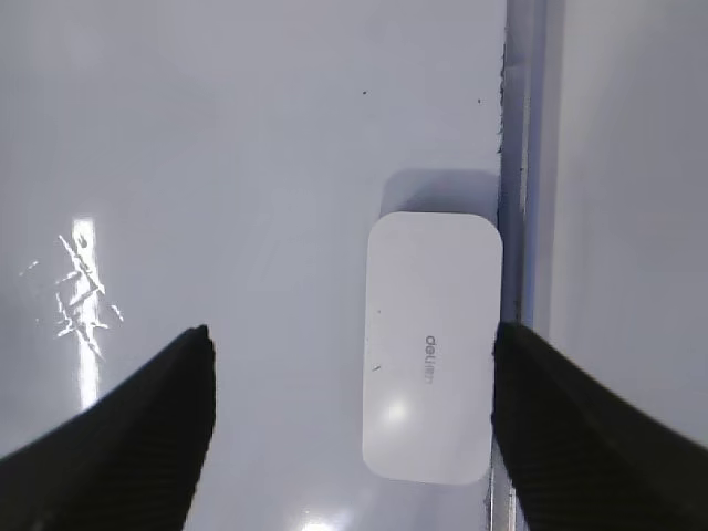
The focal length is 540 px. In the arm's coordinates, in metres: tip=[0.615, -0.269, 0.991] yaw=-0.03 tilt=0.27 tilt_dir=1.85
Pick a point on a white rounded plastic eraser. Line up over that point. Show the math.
White rounded plastic eraser: at (434, 268)
Where the gripper would land: (369, 252)
Gap right in the picture ≈ 0.029 m
Gap up in the picture ≈ -0.006 m
Picture right, in the arm's axes = (cos(yaw), sin(yaw)) = (cos(-0.03), sin(-0.03)) = (1.000, -0.030)
Picture up, in the arm's axes = (-sin(yaw), cos(yaw)) = (0.030, 1.000)
Move = gap right × picture right + gap up × picture up = 0.029 × (1.000, -0.030) + (-0.006) × (0.030, 1.000) = (0.029, -0.007) m
Target = tip + move = (0.615, -0.269) + (0.029, -0.007) = (0.644, -0.276) m
Distance to move = √(0.029² + (-0.007)²) = 0.030 m
Already lined up (within 0.02 m)? 0.030 ≥ 0.02, so no
